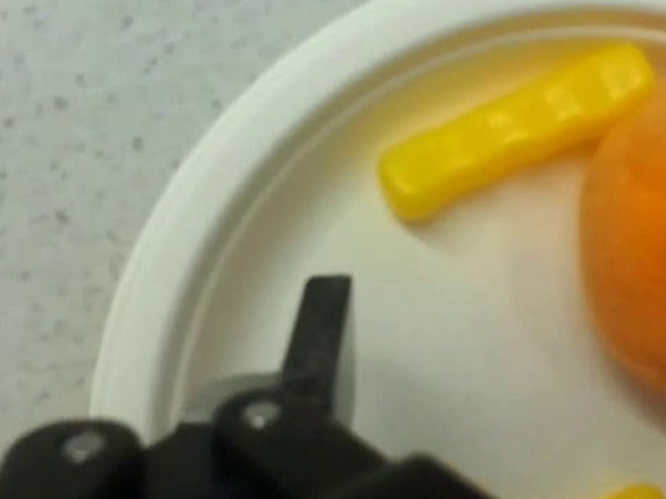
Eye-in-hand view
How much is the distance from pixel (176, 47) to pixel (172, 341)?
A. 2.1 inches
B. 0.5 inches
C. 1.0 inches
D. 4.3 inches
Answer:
A.
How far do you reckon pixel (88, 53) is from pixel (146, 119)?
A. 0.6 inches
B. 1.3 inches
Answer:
A.
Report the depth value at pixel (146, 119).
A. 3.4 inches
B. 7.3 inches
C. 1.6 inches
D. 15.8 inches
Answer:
B.
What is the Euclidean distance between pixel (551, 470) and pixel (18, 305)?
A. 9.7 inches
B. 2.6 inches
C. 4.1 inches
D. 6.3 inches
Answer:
C.
